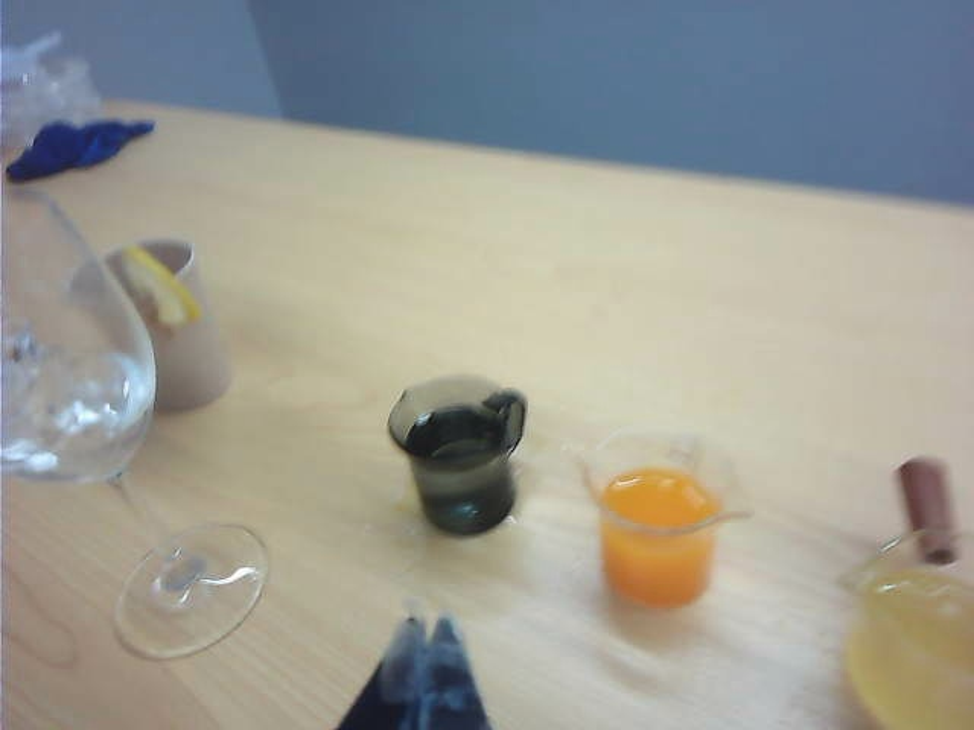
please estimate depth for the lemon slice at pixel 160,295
About 37.8 cm.
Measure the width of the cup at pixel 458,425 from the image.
Probably around 5.3 cm.
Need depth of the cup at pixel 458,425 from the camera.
Somewhere near 36.1 cm.
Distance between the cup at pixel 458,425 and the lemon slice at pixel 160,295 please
About 17.8 cm, straight-line.
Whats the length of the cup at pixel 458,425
8.2 cm end to end.
